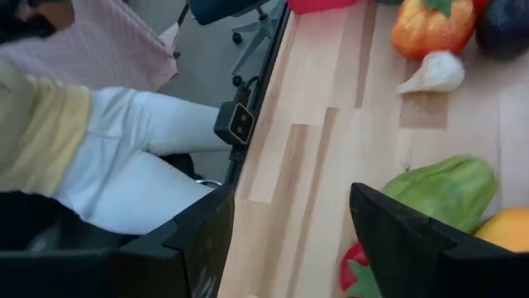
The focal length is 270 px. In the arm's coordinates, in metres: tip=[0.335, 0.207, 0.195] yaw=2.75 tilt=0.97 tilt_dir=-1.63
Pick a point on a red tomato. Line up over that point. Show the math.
Red tomato: at (355, 253)
Where the gripper would land: (353, 253)
Gap right in the picture ≈ 0.002 m
Gap up in the picture ≈ 0.000 m
Picture right, in the arm's axes = (cos(yaw), sin(yaw)) = (cos(2.75), sin(2.75)) = (-0.924, 0.382)
Picture up, in the arm's axes = (-sin(yaw), cos(yaw)) = (-0.382, -0.924)
Move = gap right × picture right + gap up × picture up = 0.002 × (-0.924, 0.382) + 0.000 × (-0.382, -0.924) = (-0.002, 0.001) m
Target = tip + move = (0.335, 0.207) + (-0.002, 0.001) = (0.333, 0.208) m
Length of the move = √((-0.002)² + 0.001²) = 0.002 m
Lined up already (within 0.02 m)? 0.002 < 0.02, so yes
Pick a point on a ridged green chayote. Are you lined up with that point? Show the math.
Ridged green chayote: at (449, 189)
Where the gripper would land: (353, 253)
Gap right in the picture ≈ 0.082 m
Gap up in the picture ≈ 0.042 m
Picture right, in the arm's axes = (cos(yaw), sin(yaw)) = (cos(2.75), sin(2.75)) = (-0.924, 0.382)
Picture up, in the arm's axes = (-sin(yaw), cos(yaw)) = (-0.382, -0.924)
Move = gap right × picture right + gap up × picture up = 0.082 × (-0.924, 0.382) + 0.042 × (-0.382, -0.924) = (-0.092, -0.007) m
Target = tip + move = (0.335, 0.207) + (-0.092, -0.007) = (0.243, 0.200) m
Length of the move = √((-0.092)² + (-0.007)²) = 0.092 m
Lined up (within 0.02 m)? 0.092 ≥ 0.02, so no
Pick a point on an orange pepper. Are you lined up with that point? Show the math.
Orange pepper: at (426, 32)
Where the gripper would land: (353, 253)
Gap right in the picture ≈ 0.110 m
Gap up in the picture ≈ 0.210 m
Picture right, in the arm's axes = (cos(yaw), sin(yaw)) = (cos(2.75), sin(2.75)) = (-0.924, 0.382)
Picture up, in the arm's axes = (-sin(yaw), cos(yaw)) = (-0.382, -0.924)
Move = gap right × picture right + gap up × picture up = 0.110 × (-0.924, 0.382) + 0.210 × (-0.382, -0.924) = (-0.182, -0.152) m
Target = tip + move = (0.335, 0.207) + (-0.182, -0.152) = (0.153, 0.055) m
Length of the move = √((-0.182)² + (-0.152)²) = 0.237 m
Lined up (within 0.02 m)? 0.237 ≥ 0.02, so no
